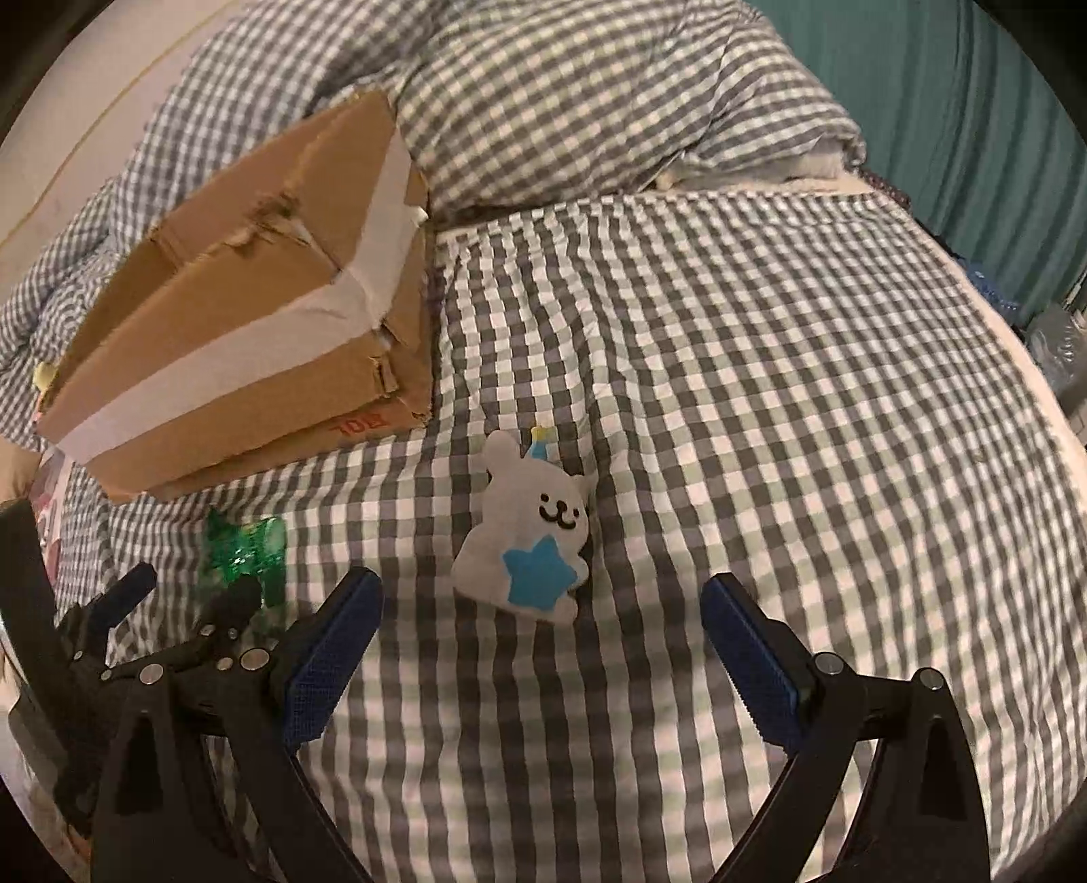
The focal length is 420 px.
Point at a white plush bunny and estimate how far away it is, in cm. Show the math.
Location: (518, 562)
Edges: (482, 514), (585, 541)
Size in the image = √((585 - 482)² + (541 - 514)²) = 106 px
Actual size ≈ 4.2 cm
Distance = focal length · actual size / size in the image = 420 · 4.2 / 106 = 16.6 cm
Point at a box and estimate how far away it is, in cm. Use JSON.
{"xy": [323, 329], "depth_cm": 14.5}
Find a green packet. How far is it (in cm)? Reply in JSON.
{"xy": [236, 550], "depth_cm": 18.3}
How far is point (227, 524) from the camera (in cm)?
19.4
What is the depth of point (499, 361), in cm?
24.6
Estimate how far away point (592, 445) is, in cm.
20.1
